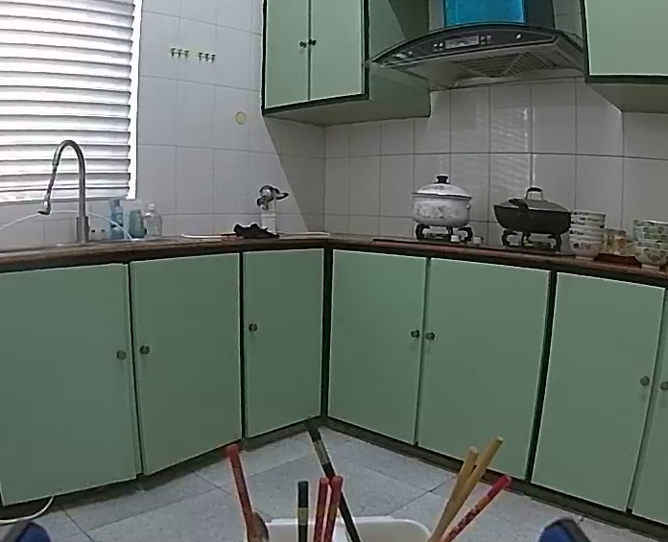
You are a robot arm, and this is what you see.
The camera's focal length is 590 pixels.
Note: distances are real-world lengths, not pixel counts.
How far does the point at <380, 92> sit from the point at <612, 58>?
102 centimeters
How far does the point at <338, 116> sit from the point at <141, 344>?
155 centimeters
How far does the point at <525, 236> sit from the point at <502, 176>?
48 centimeters
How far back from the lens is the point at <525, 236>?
203 centimeters
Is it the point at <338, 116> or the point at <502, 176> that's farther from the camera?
The point at <338, 116>
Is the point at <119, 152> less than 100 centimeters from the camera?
No
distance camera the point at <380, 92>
239 centimeters
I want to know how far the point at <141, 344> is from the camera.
176 centimeters
